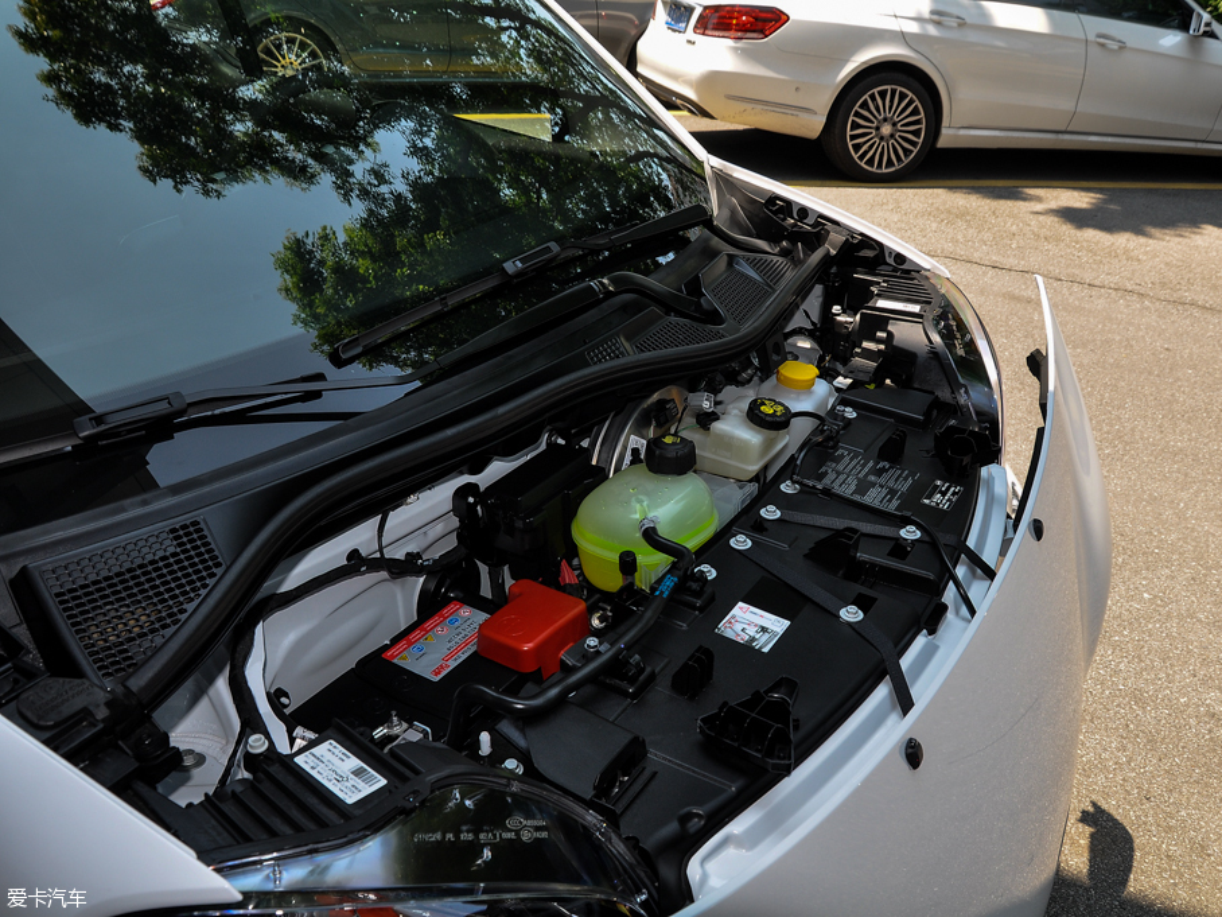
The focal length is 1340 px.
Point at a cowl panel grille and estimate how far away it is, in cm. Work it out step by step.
Position in the image: (133, 593)
Endpoints: (72, 632), (213, 544)
Size in pixels = sqrt((213 - 72)^2 + (632 - 544)^2) = 166 px
Physical size ≈ 14.8 cm
Depth = focal length * physical size / size in pixels = 1340 * 14.8 / 166 = 119.5 cm
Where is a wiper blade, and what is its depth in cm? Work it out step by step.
Position in the image: (516, 274)
Endpoints: (327, 354), (704, 206)
Size in pixels = sqrt((704 - 327)^2 + (354 - 206)^2) = 405 px
Physical size ≈ 45.6 cm
Depth = focal length * physical size / size in pixels = 1340 * 45.6 / 405 = 150.9 cm
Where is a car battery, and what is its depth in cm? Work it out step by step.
Position in the image: (436, 661)
Endpoints: (378, 690), (498, 609)
Size in pixels = sqrt((498 - 378)^2 + (690 - 609)^2) = 145 px
Physical size ≈ 15.4 cm
Depth = focal length * physical size / size in pixels = 1340 * 15.4 / 145 = 142.3 cm
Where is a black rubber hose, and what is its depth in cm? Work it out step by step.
Position in the image: (580, 675)
Endpoints: (448, 745), (693, 562)
Size in pixels = sqrt((693 - 448)^2 + (745 - 562)^2) = 306 px
Physical size ≈ 30.0 cm
Depth = focal length * physical size / size in pixels = 1340 * 30.0 / 306 = 131.4 cm
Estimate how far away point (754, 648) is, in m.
1.39
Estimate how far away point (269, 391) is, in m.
1.33
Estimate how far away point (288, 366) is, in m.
1.36
